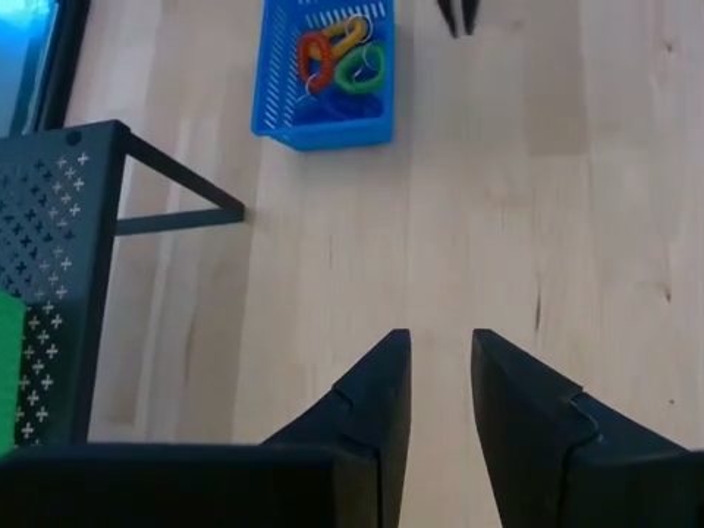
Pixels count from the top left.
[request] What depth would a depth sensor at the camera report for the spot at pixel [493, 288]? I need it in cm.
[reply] 34.9
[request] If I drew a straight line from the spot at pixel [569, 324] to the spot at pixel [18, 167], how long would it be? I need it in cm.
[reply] 37.5
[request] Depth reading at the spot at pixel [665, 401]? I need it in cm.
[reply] 29.5
